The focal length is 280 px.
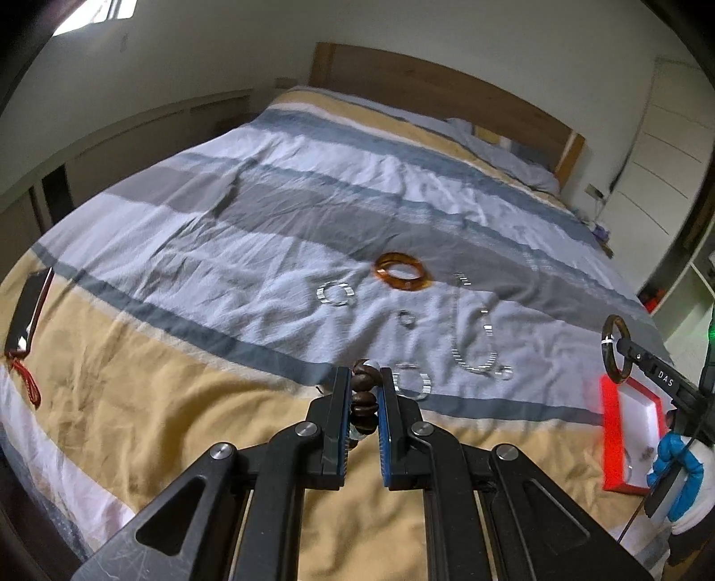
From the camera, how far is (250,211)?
40.2 centimetres

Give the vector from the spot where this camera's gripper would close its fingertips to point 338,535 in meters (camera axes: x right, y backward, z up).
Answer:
(-0.019, -0.023, -0.139)

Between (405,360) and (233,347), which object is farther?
(405,360)

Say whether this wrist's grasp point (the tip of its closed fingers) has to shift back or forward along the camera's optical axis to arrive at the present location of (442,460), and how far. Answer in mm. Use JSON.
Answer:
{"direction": "back", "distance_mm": 70}

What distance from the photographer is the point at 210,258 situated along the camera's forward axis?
305 millimetres

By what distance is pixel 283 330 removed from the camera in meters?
0.265

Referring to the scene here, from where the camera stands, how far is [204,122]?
45.36 inches

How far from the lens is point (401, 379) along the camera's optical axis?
0.875 ft

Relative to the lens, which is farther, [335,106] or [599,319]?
[335,106]

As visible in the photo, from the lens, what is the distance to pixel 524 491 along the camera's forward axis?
0.154 ft

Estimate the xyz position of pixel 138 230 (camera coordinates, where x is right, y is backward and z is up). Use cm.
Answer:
(-34.4, -30.5, 11.3)

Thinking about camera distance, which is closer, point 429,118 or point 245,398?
point 245,398

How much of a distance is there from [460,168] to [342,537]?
3.721 ft

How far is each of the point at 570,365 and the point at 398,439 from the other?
1.360 feet

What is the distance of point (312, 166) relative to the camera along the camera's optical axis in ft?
1.932

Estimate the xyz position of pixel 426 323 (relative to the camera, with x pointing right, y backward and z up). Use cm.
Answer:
(7.4, -32.2, -2.2)

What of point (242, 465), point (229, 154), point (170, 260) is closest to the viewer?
point (242, 465)

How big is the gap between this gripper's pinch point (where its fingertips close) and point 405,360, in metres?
0.159

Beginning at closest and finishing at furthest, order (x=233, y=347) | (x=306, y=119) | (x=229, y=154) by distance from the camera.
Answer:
(x=233, y=347)
(x=229, y=154)
(x=306, y=119)

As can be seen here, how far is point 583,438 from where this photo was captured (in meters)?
0.246

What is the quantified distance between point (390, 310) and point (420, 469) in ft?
0.865

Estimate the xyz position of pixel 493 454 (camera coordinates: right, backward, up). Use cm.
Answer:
(3.5, -6.1, -4.1)

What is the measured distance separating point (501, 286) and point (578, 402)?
0.751 ft

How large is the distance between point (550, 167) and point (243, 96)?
7.033ft

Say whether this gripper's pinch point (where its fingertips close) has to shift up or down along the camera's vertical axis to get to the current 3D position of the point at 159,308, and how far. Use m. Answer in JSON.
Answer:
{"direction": "up", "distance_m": 0.031}

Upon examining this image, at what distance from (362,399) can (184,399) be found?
18.2cm

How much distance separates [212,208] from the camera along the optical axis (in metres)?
0.376
